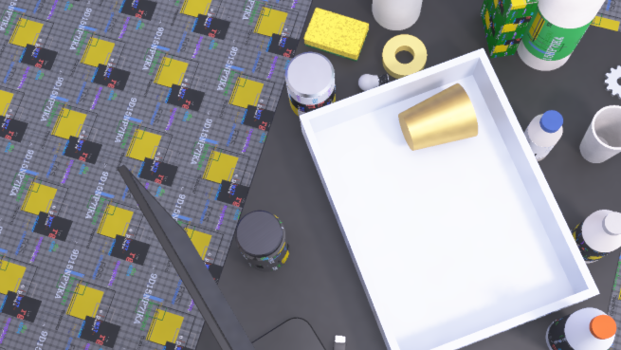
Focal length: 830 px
> How far from the camera would you say pixel [380, 322] is?
3.8 ft
> Checking: how far is pixel [563, 33] from my camera right now?
4.0 ft
> how far away is pixel [447, 213] from the camera in this shot
4.2 ft
> camera to the sponge at [336, 34] distance pls
4.4 ft
> So how far away from us is the bottle at [544, 133] in this picture?
3.9 ft
